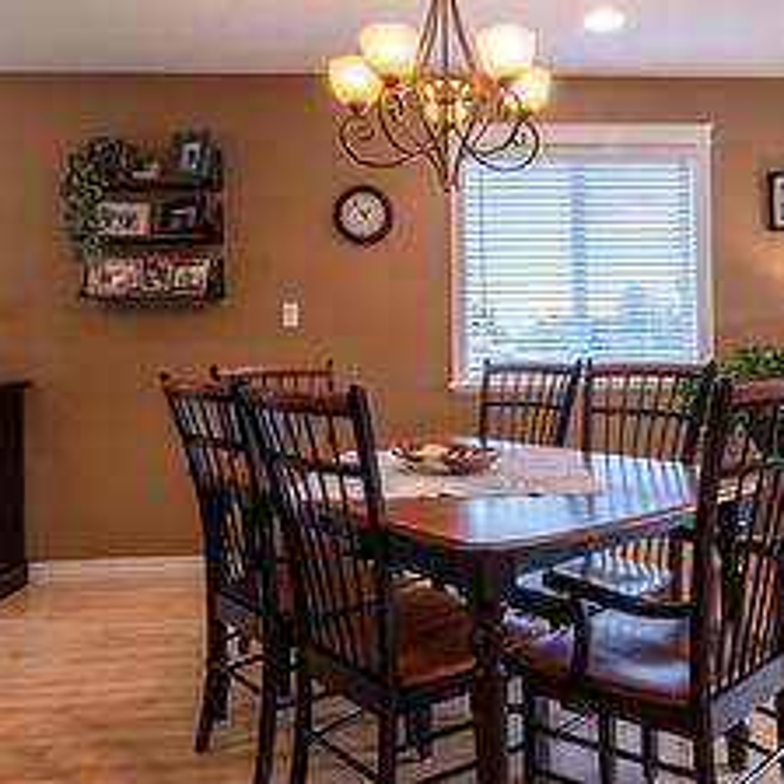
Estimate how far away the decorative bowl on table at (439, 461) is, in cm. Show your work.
Edge pixels: (393, 456), (499, 456)
Physical span ≈ 28.5 cm
Apparent span = 499 - 393 = 106 px
Focal length ≈ 840 px
Distance from the camera = focal length × physical span / apparent span = 840 × 28.5 / 106 = 225.8 cm
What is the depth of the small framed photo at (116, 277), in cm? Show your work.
Edge pixels: (83, 277), (142, 277)
Physical span ≈ 27.5 cm
Apparent span = 142 - 83 = 59 px
Distance from the camera = focal length × physical span / apparent span = 840 × 27.5 / 59 = 391.5 cm
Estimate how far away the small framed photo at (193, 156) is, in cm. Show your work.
Edge pixels: (193, 129), (193, 182)
Physical span ≈ 25.1 cm
Apparent span = 182 - 129 = 53 px
Distance from the camera = focal length × physical span / apparent span = 840 × 25.1 / 53 = 397.8 cm
